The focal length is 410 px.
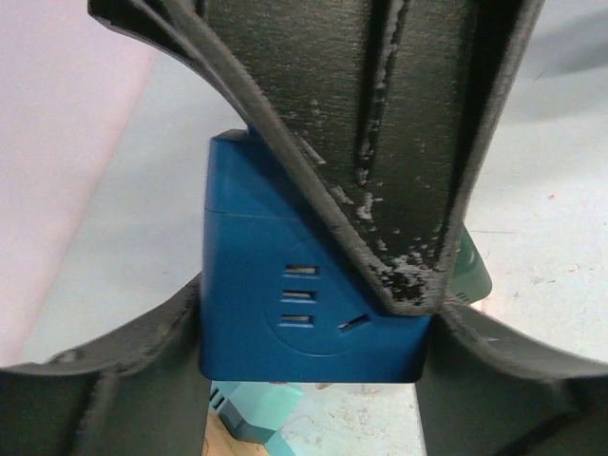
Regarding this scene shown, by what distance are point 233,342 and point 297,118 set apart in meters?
0.06

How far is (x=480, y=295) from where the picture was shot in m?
0.25

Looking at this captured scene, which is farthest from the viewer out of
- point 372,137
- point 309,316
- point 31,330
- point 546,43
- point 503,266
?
point 31,330

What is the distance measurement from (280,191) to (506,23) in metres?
0.05

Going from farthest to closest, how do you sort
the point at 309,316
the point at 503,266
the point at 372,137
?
the point at 503,266
the point at 309,316
the point at 372,137

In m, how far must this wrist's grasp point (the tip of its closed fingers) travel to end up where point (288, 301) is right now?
0.05

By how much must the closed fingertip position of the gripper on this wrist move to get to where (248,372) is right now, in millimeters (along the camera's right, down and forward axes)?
(-19, 18, -47)

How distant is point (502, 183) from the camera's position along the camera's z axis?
0.32 metres

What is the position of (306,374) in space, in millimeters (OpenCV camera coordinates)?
(1, 37, 103)

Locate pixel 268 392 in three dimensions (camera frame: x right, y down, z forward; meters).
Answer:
(-0.023, 0.109, 0.270)

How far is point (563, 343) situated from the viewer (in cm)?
24.9

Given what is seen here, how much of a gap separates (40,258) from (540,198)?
638 millimetres

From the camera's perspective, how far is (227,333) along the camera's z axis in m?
0.10

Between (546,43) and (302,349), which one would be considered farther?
(546,43)

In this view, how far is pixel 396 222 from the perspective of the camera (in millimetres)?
82

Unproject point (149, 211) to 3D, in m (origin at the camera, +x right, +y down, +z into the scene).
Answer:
(-0.207, -0.022, 0.559)

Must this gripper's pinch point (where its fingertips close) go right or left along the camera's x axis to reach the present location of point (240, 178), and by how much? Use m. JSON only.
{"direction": "left", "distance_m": 0.019}

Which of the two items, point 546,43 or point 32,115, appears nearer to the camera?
point 546,43

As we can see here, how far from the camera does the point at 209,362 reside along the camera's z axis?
0.10 metres

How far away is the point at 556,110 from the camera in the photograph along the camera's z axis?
0.32 m

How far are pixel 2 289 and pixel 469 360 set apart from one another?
0.65 metres

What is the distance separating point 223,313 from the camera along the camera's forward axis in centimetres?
9.8

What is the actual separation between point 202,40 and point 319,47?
1.9 cm

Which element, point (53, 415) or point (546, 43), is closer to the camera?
point (53, 415)

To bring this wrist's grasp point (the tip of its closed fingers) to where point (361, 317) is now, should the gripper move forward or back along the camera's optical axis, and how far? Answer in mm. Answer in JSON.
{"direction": "back", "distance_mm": 50}

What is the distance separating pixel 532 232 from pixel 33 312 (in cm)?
63.9

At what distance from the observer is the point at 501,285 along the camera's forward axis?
0.930 ft
